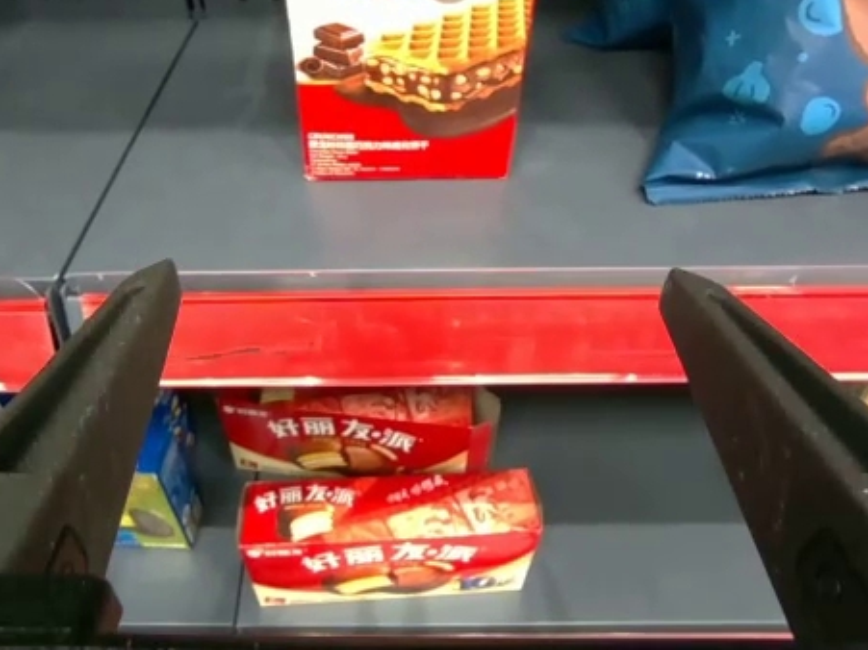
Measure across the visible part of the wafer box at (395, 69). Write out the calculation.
Physical size: about 10.4 cm
Edges: (295, 69), (524, 69)
Size in pixels = 524 - 295 = 229 px
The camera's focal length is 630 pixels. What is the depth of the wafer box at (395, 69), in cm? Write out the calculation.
Distance from the camera = focal length * physical size / size in pixels = 630 * 10.4 / 229 = 28.6 cm
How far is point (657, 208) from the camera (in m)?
0.288
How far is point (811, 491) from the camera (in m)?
0.079
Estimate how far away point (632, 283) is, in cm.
25.8
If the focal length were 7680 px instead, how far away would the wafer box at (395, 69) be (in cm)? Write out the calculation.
Distance from the camera = focal length * physical size / size in pixels = 7680 * 10.4 / 229 = 348.8 cm
